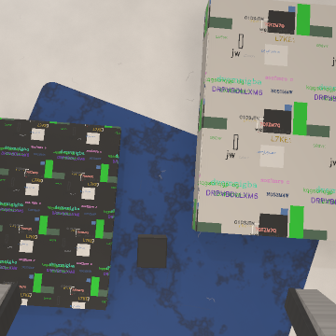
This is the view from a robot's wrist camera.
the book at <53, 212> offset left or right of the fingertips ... left by 10 cm
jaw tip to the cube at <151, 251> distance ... 18 cm
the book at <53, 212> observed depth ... 32 cm
